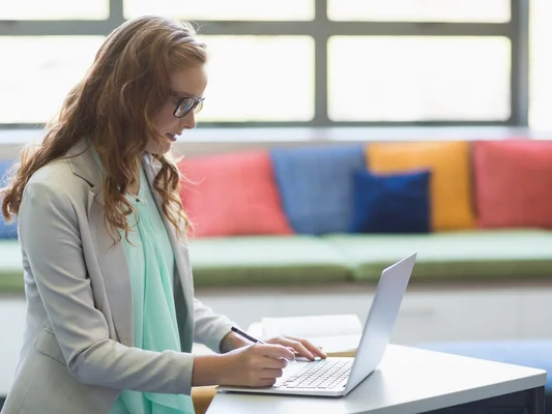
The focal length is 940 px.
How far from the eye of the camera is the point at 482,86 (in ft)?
16.7

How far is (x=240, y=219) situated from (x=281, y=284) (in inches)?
24.3

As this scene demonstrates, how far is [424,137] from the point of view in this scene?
4673 mm

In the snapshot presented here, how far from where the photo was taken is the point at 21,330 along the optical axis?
363 centimetres

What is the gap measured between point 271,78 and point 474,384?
3.46 meters

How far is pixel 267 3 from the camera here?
483cm

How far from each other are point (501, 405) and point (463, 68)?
11.7 ft

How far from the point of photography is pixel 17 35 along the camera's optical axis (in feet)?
15.6

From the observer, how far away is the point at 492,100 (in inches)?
201

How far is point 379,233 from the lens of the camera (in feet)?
14.4

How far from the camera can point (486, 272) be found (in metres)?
3.83

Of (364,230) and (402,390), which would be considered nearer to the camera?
(402,390)

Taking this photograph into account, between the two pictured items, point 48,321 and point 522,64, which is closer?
point 48,321

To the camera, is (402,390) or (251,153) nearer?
(402,390)

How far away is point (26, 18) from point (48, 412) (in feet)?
11.3

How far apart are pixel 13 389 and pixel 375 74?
11.8ft

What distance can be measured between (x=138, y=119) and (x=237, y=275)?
2.04m

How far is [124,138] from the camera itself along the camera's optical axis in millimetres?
1733

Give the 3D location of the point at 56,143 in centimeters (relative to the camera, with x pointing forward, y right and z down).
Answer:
(176, -41, -12)

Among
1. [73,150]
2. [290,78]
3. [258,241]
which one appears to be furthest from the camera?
[290,78]

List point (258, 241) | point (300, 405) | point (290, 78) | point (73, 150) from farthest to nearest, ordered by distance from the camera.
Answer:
point (290, 78) > point (258, 241) > point (73, 150) > point (300, 405)

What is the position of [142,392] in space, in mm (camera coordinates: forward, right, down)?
(1824, -259, 361)

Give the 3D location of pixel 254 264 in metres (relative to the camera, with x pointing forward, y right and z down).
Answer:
(3.73, -0.09, 0.23)
